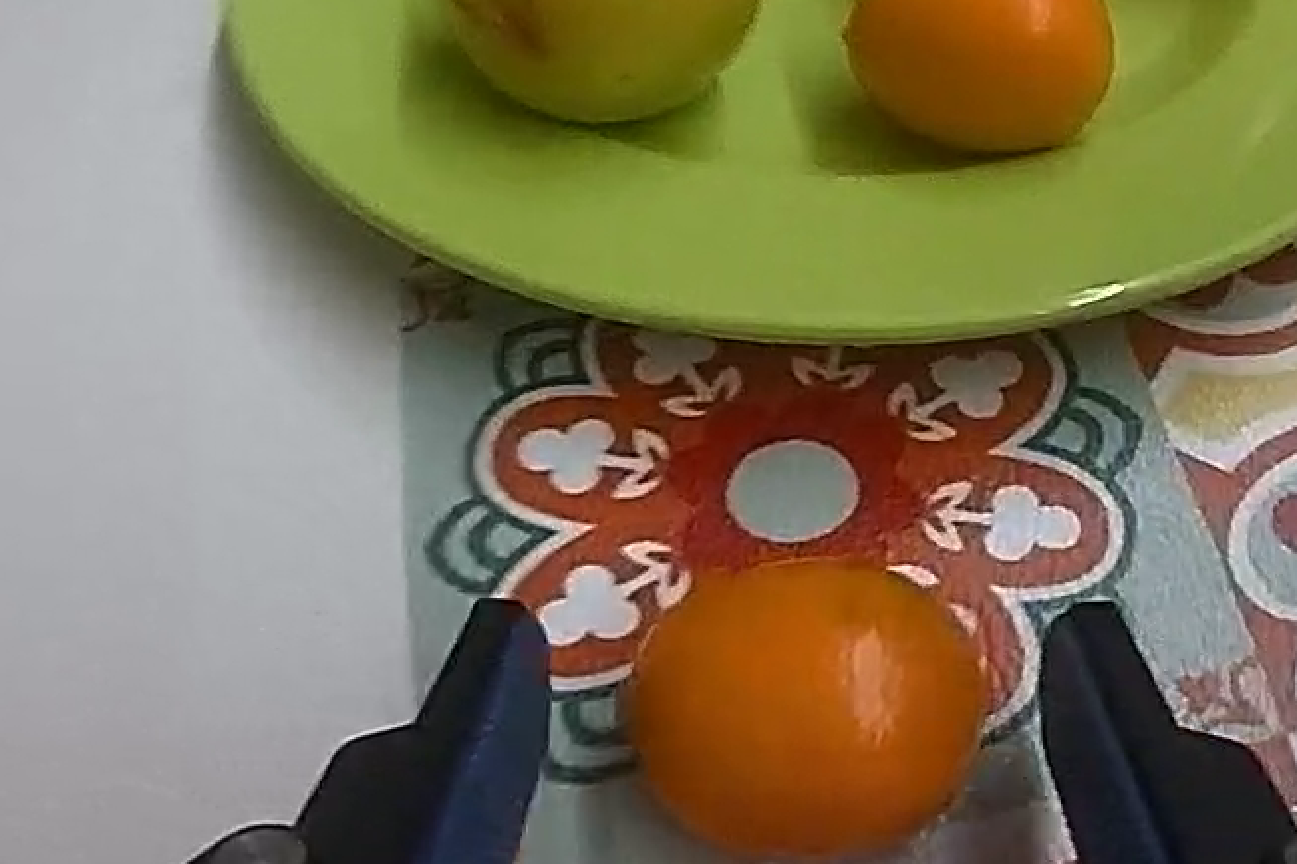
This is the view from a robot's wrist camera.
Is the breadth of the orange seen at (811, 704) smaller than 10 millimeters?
no
